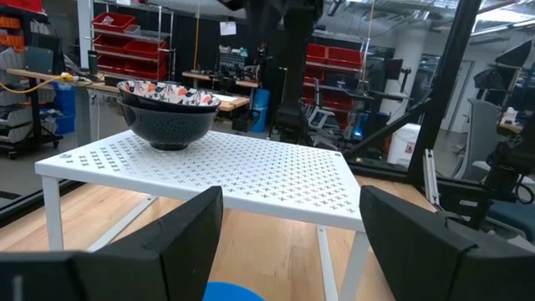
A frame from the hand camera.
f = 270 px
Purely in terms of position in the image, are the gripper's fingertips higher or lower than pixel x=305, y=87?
The gripper's fingertips are lower in the image.

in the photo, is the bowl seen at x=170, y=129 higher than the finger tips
Yes.

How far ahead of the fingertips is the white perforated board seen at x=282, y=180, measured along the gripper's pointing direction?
The white perforated board: 17 cm.

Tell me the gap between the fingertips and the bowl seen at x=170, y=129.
It's 23 cm.

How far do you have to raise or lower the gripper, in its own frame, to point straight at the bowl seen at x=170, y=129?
You'd move 2 cm down.

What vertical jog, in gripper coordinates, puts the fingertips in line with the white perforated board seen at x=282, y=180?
Move the gripper 7 cm down.

